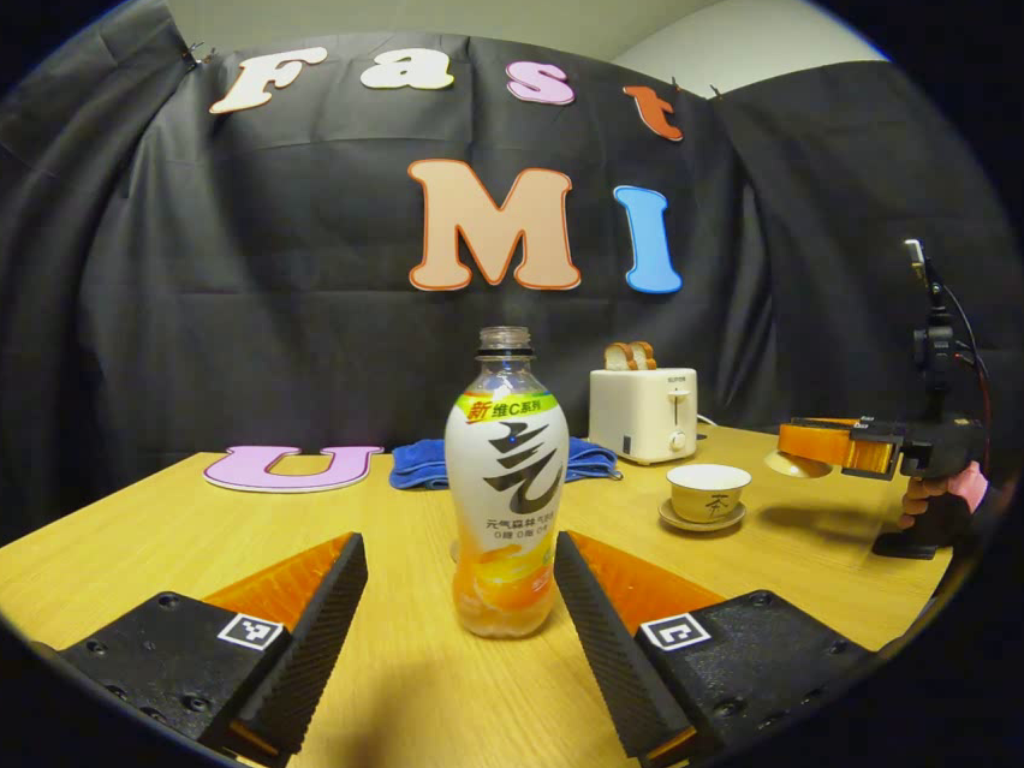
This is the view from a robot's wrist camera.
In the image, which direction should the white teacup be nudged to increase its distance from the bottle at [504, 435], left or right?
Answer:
right
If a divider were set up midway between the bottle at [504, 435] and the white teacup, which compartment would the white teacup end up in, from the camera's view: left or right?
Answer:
right
